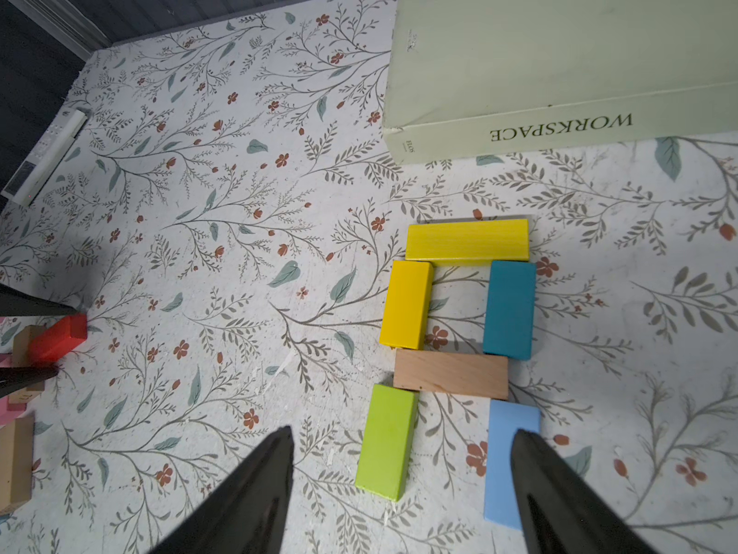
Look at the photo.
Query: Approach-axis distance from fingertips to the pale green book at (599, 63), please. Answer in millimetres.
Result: Approximately 191 millimetres
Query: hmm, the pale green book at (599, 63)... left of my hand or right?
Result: Right
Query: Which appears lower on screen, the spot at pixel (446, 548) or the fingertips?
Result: The spot at pixel (446, 548)
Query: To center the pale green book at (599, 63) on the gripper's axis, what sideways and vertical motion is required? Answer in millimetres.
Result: Right by 133 millimetres, up by 113 millimetres
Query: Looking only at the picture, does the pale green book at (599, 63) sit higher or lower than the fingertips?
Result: Higher
